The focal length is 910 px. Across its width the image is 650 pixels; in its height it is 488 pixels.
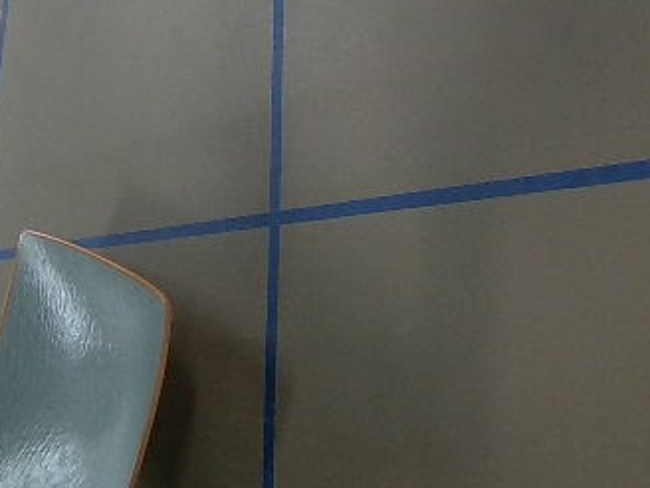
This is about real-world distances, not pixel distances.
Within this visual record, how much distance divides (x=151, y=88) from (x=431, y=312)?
1.102ft

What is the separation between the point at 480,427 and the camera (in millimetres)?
531

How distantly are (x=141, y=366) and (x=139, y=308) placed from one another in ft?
0.130

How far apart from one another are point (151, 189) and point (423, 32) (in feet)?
0.898

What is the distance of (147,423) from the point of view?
24.33 inches

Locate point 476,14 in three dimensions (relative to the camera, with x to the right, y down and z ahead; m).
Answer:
(0.093, -0.141, 0.560)

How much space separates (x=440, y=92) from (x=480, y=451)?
21.3 centimetres

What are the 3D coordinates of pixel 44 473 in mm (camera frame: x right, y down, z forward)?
(-207, 168, 682)

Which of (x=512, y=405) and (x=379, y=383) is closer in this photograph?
(x=512, y=405)

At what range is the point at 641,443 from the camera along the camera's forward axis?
0.474 meters

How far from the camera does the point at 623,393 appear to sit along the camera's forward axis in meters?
0.482

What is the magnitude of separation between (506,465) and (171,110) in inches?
15.29

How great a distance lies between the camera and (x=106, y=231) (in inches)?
30.45

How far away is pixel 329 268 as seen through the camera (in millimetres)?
612

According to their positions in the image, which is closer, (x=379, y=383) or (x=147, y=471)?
(x=379, y=383)

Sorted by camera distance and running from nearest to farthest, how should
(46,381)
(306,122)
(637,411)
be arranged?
(637,411) → (306,122) → (46,381)

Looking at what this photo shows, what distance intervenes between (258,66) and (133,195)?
0.163m

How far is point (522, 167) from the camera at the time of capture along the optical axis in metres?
0.530

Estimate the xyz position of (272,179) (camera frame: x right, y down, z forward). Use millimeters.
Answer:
(-38, -46, 655)

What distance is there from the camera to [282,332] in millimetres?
633

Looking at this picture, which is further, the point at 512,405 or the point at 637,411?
the point at 512,405

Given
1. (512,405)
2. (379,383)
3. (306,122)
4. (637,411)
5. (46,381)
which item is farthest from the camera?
(46,381)

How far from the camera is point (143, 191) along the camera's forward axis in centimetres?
74.8
